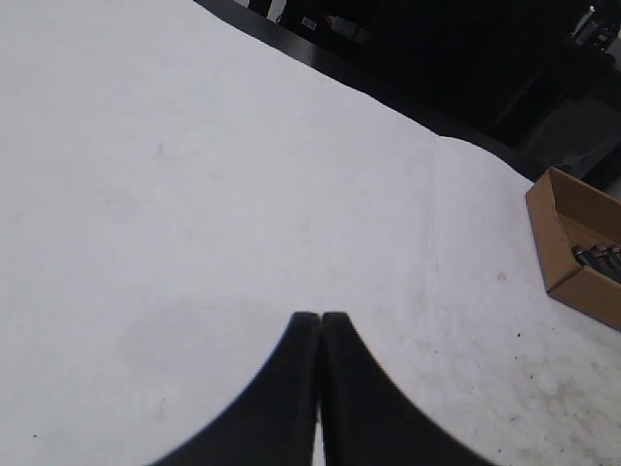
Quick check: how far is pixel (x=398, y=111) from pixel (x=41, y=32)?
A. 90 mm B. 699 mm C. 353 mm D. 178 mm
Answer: C
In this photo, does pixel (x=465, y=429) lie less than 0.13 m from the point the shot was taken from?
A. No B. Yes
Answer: A
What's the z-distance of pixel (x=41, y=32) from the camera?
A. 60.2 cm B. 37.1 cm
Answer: B
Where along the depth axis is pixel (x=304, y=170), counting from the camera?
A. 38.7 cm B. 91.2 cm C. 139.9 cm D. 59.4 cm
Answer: A
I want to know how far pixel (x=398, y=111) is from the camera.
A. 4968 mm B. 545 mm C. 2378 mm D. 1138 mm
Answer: B
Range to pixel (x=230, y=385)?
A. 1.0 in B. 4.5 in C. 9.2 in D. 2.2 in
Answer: C
